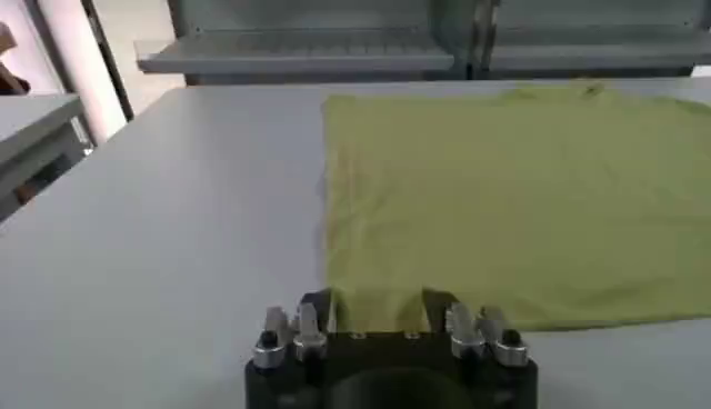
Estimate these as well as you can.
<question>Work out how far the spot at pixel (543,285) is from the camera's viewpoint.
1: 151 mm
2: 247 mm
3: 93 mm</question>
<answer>2</answer>
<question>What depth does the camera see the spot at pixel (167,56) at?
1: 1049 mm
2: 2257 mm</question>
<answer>1</answer>
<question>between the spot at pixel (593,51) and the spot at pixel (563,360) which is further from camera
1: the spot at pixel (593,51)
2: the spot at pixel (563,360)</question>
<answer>1</answer>
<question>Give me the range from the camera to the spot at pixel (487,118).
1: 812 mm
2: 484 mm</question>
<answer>2</answer>
